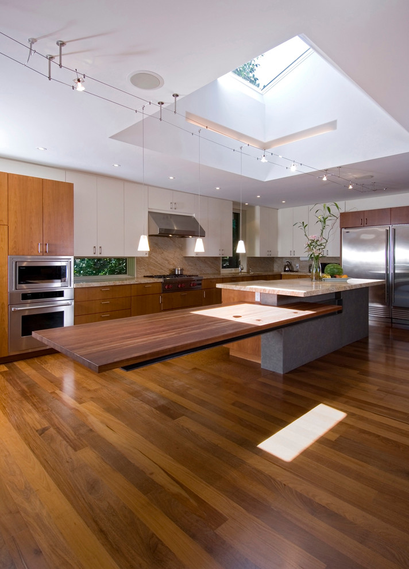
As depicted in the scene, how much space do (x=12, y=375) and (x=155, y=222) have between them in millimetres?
2978

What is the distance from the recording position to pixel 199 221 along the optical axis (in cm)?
616

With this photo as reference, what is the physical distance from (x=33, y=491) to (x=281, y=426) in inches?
62.0

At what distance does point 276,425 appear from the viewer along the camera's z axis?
236 centimetres

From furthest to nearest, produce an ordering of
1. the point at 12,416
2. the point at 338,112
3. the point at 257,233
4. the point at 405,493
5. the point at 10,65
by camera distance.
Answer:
the point at 257,233 → the point at 338,112 → the point at 12,416 → the point at 10,65 → the point at 405,493

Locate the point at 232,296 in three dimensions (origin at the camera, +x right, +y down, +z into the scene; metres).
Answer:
(0.35, 0.14, 4.00)

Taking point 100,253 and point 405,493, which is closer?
point 405,493

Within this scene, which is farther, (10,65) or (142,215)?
(142,215)

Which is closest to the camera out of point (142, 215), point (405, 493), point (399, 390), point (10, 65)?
point (405, 493)

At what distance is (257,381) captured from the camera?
320 cm

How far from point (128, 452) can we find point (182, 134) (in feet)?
11.1

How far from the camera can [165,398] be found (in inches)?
111

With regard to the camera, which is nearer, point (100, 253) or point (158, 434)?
point (158, 434)

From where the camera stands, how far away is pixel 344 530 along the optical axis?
1.44m

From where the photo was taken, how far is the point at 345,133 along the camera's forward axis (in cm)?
421

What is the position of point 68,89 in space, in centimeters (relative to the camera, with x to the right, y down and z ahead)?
(-98, -140, 237)

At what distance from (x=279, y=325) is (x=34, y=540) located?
185 cm

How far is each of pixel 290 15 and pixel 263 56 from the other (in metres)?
3.05

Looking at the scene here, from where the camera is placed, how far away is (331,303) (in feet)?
14.0

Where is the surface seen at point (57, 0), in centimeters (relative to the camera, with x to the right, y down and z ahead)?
(-72, -139, 161)

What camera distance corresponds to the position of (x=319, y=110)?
168 inches

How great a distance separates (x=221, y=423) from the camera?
238 centimetres

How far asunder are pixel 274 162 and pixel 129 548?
15.7 ft
